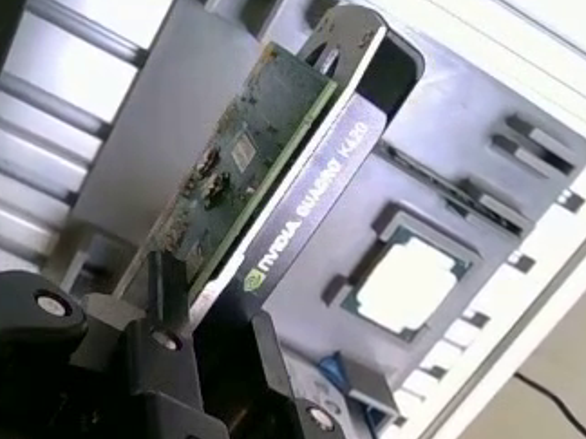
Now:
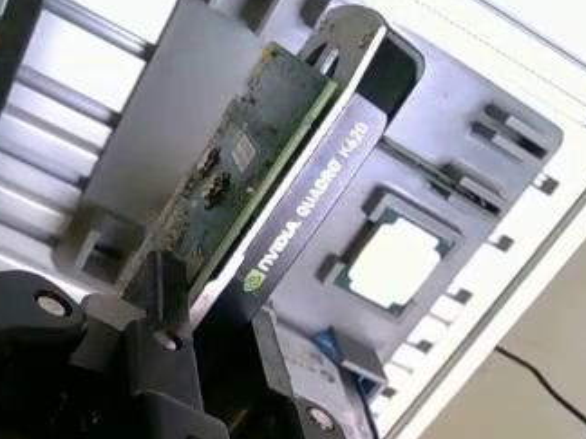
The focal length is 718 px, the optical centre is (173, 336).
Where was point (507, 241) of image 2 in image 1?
[528, 261]
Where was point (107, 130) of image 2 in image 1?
[97, 142]
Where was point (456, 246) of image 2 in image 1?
[474, 268]
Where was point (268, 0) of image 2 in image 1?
[271, 2]
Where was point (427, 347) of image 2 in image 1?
[441, 374]
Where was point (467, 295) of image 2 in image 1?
[484, 319]
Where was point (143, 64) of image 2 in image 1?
[136, 70]
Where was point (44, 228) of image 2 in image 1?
[30, 246]
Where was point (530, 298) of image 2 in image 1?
[552, 323]
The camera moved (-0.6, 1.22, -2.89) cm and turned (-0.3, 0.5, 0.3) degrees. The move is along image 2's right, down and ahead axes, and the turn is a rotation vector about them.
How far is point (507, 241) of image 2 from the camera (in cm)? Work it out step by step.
Match in image 1: (528, 261)
Lens distortion: small
With the camera's turn undone = (528, 261) rotated by (0.3, -0.5, -0.3) degrees = (520, 256)
Disparity in y = 256 - 241 = 15 px
Pixels from centre = 256 - 336 = -80 px
Depth = (focal length * move down - pixels from centre * move ahead) / disparity = (718 * 1.22 - (-80) * (-2.89)) / 15 = (875.96 - 231.2) / 15 = 644.76 / 15 = 43.0 cm
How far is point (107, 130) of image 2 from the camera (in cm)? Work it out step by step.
Match in image 1: (97, 142)
Lens distortion: small
With the camera's turn undone = (97, 142) rotated by (0.3, -0.5, -0.3) degrees = (90, 138)
Disparity in x = 90 - 107 = -17 px
Pixels from centre = 90 - 173 = -83 px
Depth = (focal length * move right - pixels from centre * move ahead) / disparity = (718 * (-0.6) - (-83) * (-2.89)) / (-17) = (-430.8 - 239.87) / (-17) = -670.67 / (-17) = 39.5 cm
